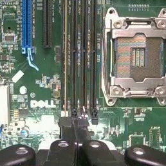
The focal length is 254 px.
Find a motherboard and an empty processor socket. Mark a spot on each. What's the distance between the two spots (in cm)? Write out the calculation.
Motherboard: at (49, 81), depth ≈ 26.9 cm
Empty processor socket: at (138, 57), depth ≈ 26.6 cm
Gap across the image ≈ 9.8 cm
Depth gap = 26.9 - 26.6 = 0.3 cm
Straight-line distance = √(gap across the image² + depth gap²) = √(9.8² + 0.3²) = 9.8 cm
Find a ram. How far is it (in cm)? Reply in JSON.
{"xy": [65, 49], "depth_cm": 26.6}
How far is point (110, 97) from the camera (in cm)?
26.8
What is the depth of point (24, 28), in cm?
25.8
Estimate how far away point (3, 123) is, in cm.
26.3
